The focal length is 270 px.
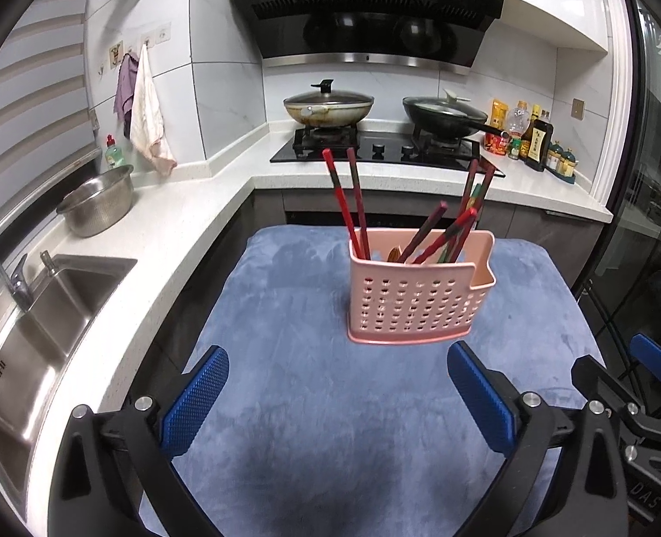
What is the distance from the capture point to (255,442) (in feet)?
0.84

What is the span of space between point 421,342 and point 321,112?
71.8 centimetres

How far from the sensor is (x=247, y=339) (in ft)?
1.21

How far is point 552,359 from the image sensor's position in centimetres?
29.8

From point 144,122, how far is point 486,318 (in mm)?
932

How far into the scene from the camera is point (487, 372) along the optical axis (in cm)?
8.0

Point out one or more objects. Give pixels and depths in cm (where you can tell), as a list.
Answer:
- pink perforated utensil basket (418, 303): 30.1 cm
- steel sink (33, 323)
- white counter (160, 227): 50.6 cm
- steel bowl (97, 201)
- blue mat (335, 419): 28.0 cm

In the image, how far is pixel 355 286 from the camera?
0.30 metres

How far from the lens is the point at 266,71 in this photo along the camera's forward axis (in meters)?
0.95

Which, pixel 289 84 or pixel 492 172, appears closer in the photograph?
pixel 492 172

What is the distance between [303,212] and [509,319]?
605mm

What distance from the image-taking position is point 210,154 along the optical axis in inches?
27.41

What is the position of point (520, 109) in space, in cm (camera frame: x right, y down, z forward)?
(87.1, -73.1, 84.2)

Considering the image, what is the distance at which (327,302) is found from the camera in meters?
0.42

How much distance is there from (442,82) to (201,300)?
48.55 inches

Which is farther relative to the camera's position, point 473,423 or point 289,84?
point 289,84

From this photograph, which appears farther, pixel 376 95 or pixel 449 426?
pixel 376 95

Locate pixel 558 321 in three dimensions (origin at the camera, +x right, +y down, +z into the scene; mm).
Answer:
(413, 98, 349)
